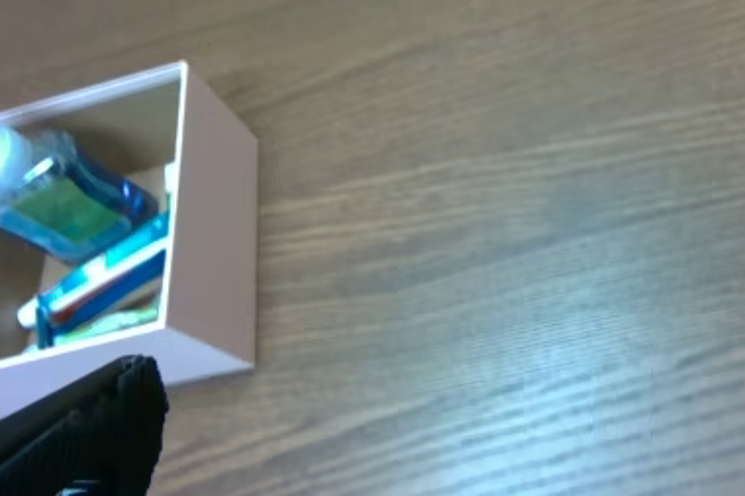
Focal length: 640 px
<question>How far would the fingers have to move in a straight line to touch the bottle at pixel x=40, y=193 in mm? Reply in plain English.</question>
<answer>The straight-line distance between the gripper tips and the bottle at pixel x=40, y=193 is 423 millimetres.</answer>
<question>How far would the fingers have to move in a straight line to touch the small toothpaste tube at pixel x=114, y=281 in mm? Reply in plain English.</question>
<answer>The straight-line distance between the gripper tips and the small toothpaste tube at pixel x=114, y=281 is 432 millimetres.</answer>
